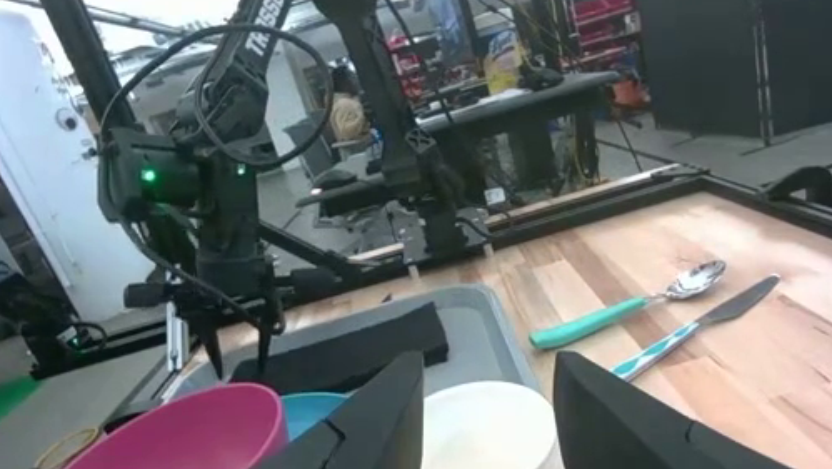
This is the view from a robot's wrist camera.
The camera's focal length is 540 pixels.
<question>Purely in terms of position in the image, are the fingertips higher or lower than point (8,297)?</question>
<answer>The fingertips are lower in the image.</answer>
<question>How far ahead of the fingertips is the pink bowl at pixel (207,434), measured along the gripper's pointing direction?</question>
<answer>Estimated 7.9 in.</answer>
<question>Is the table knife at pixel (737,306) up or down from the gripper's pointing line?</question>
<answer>You'd move down.</answer>
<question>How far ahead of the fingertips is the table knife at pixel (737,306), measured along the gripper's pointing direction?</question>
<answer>Estimated 12.9 in.</answer>
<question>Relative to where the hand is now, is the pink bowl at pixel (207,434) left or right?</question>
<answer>Left, I think.</answer>
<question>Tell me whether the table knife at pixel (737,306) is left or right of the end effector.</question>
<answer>My answer: right.</answer>
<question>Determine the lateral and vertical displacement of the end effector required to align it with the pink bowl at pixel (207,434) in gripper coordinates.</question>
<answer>It's 6.4 in to the left and 6.6 in down in the gripper's frame.</answer>
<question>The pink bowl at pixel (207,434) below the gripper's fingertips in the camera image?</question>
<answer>Yes.</answer>
